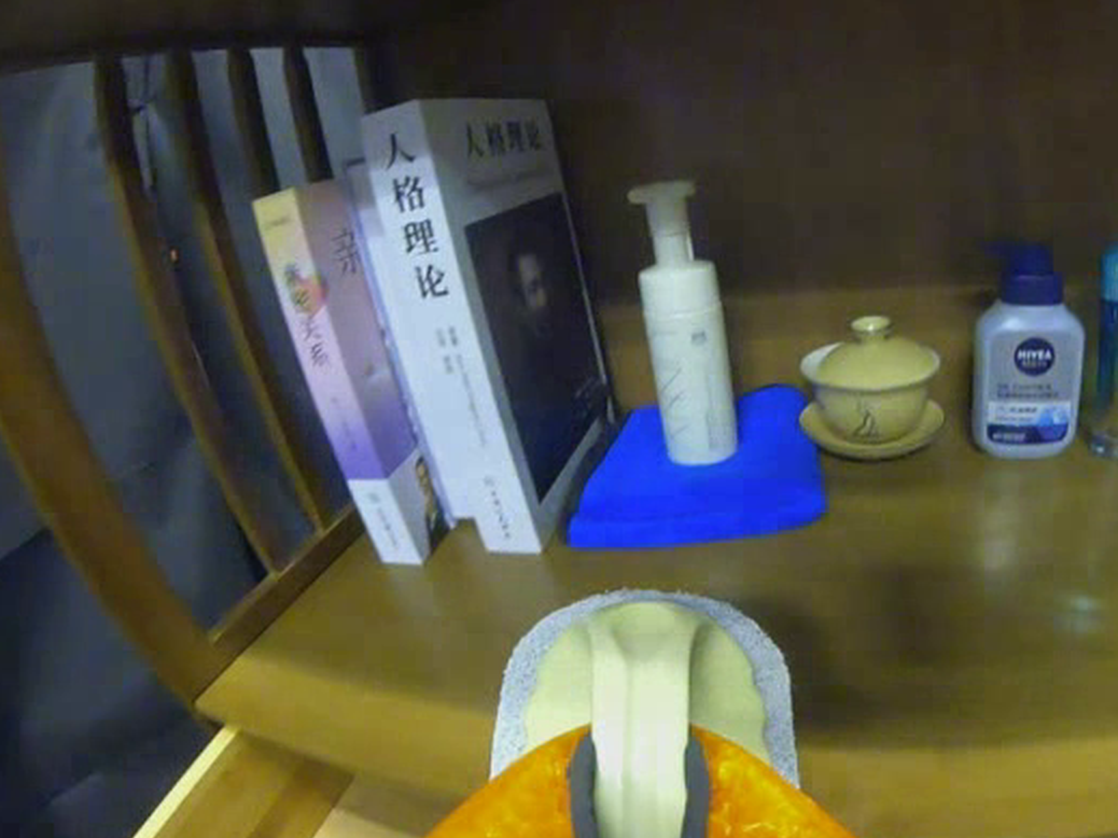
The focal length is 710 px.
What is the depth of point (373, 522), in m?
0.368
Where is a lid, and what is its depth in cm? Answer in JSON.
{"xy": [873, 358], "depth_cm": 38.3}
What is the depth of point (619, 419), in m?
0.500
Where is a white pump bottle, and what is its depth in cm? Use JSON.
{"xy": [683, 315], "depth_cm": 37.0}
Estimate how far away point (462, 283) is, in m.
0.307
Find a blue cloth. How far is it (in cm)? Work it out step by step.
Location: (653, 505)
Opposite edges: (585, 491), (816, 452)
Apparent size = √((816 - 585)² + (491 - 452)²) = 234 px
True size ≈ 13.0 cm
Depth = focal length · true size / apparent size = 710 · 13.0 / 234 = 39.4 cm
